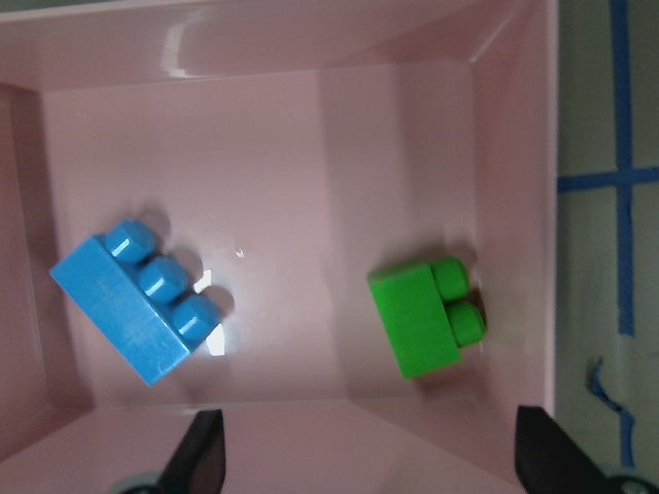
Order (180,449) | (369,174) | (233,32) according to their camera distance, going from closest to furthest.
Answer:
1. (180,449)
2. (233,32)
3. (369,174)

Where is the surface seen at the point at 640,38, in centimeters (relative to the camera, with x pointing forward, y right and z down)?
(28.9, 18.7, -12.6)

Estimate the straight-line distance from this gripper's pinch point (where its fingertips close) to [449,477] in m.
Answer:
0.113

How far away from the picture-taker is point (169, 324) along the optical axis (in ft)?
0.957

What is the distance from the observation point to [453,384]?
1.043ft

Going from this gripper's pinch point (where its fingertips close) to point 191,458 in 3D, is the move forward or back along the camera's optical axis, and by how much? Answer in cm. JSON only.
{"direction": "back", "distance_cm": 4.3}

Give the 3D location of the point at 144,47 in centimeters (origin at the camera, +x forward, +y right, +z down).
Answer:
(25.2, -10.1, -10.4)

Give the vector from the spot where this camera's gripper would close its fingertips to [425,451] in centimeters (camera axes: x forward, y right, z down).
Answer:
(10.7, 4.0, 5.6)

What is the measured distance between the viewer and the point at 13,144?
12.35 inches

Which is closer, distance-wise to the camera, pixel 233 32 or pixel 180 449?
pixel 180 449

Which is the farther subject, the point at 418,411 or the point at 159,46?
the point at 418,411

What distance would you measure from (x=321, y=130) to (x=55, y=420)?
26.7 cm

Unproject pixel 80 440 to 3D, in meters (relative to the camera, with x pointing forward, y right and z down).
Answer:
(0.299, -0.161, 0.125)

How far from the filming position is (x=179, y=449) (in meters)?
0.121

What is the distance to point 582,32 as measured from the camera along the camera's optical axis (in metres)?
0.290

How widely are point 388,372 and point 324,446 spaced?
2.71 inches

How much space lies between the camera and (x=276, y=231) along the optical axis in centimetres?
31.2

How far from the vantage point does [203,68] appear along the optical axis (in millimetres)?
289

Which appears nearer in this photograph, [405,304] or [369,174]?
[405,304]

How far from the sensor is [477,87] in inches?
11.43

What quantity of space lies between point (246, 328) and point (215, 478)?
18.9cm

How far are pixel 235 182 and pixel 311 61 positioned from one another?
0.294 ft

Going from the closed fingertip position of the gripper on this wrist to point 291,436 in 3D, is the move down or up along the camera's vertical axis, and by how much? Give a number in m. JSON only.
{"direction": "down", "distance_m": 0.058}

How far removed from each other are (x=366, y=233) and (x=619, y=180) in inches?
6.43

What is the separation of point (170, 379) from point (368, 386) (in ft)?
0.450

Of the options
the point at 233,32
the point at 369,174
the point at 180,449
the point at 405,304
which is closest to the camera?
the point at 180,449

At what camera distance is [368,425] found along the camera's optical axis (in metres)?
0.296
